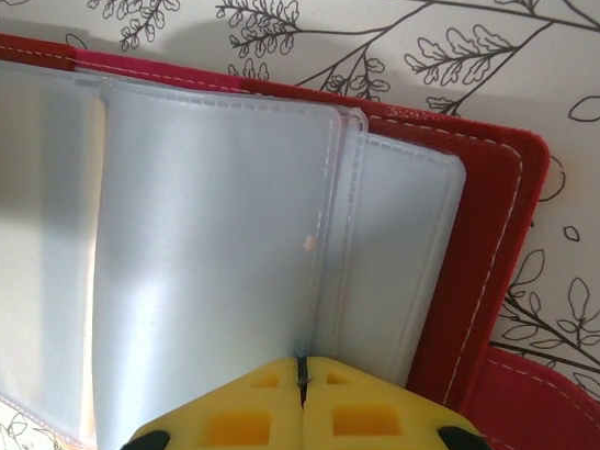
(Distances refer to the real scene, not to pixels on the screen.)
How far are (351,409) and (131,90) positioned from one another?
0.072 meters

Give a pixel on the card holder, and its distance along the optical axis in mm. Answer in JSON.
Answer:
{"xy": [491, 238], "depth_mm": 75}

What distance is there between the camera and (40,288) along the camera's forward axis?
107mm

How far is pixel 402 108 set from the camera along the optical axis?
0.080 meters

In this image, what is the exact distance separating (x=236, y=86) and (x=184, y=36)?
0.059ft

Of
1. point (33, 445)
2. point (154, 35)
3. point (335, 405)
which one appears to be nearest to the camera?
point (335, 405)

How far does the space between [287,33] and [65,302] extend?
82mm

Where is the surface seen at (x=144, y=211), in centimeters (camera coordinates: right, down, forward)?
(-3.2, -0.3, 8.6)

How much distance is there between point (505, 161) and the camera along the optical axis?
73mm

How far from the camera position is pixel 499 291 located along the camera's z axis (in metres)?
0.077

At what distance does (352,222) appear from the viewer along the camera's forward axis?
0.077m

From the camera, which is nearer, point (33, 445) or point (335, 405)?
point (335, 405)

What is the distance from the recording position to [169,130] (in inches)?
3.17

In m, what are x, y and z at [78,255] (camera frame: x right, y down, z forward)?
(-0.052, 0.007, 0.100)

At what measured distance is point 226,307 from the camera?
0.285 ft

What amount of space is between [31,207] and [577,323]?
4.76 inches

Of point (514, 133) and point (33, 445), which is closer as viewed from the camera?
point (514, 133)

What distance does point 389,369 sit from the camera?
0.083m
